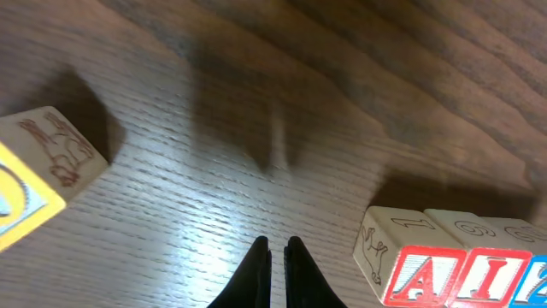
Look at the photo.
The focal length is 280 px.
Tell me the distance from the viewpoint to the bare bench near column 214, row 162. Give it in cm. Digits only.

11.3

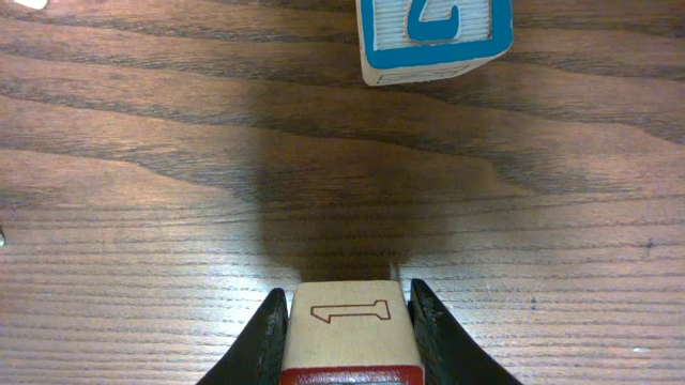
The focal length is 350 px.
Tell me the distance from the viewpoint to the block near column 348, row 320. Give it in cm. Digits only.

8.4

